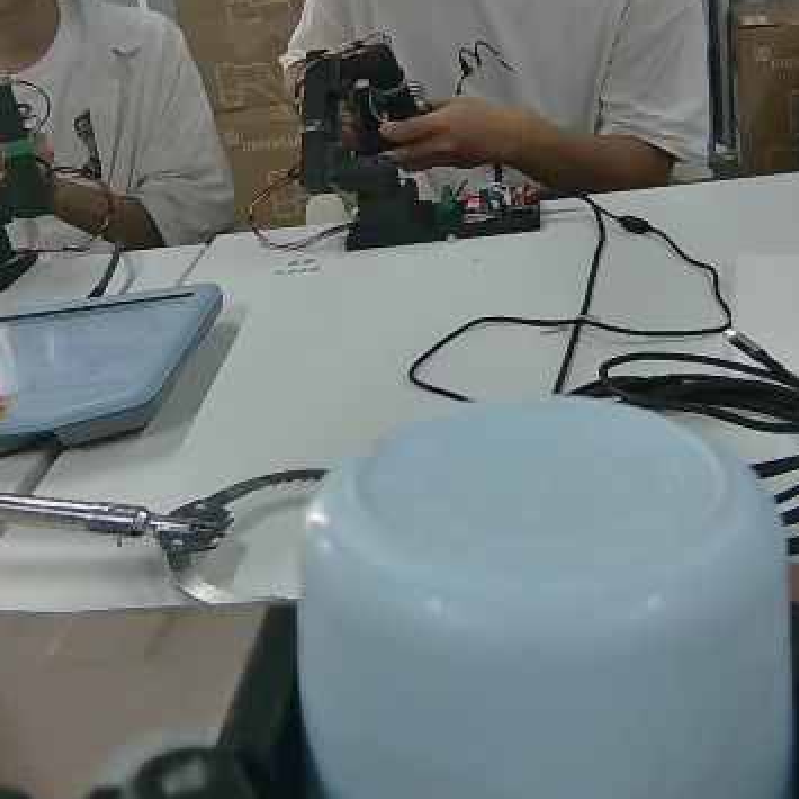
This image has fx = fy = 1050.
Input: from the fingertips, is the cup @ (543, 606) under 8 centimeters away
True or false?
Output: True.
